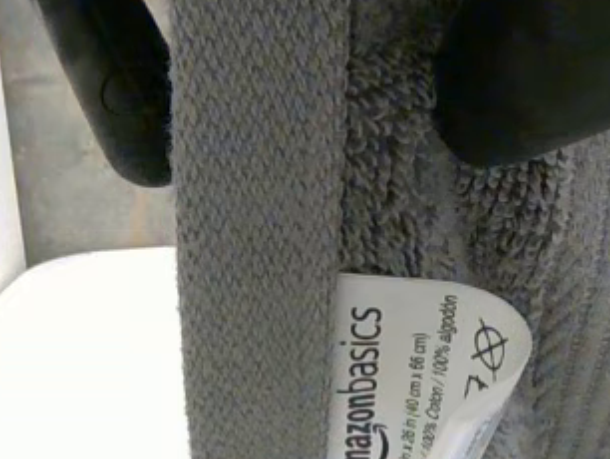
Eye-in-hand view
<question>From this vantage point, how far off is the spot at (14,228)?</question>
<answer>approx. 610 mm</answer>
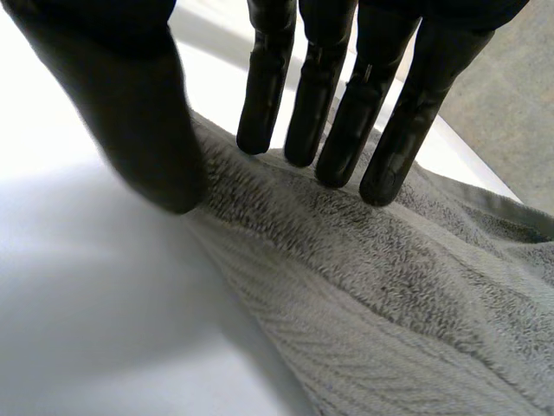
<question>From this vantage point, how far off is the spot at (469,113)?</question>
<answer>approx. 690 mm</answer>
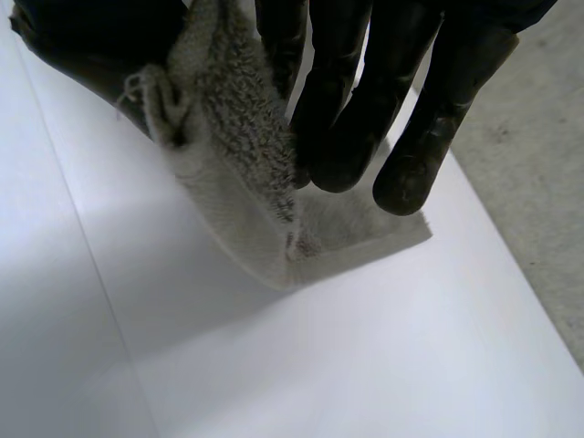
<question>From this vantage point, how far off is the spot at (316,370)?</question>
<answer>approx. 227 mm</answer>
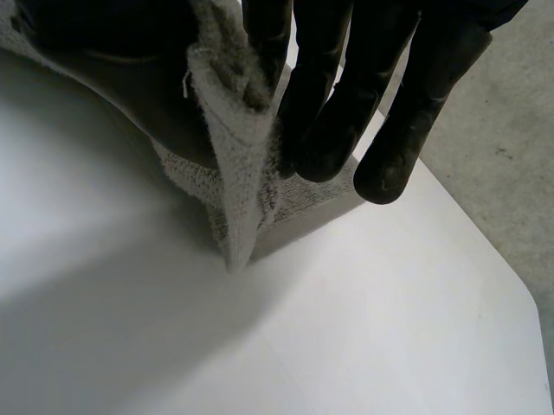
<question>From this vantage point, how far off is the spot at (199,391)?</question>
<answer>approx. 153 mm</answer>
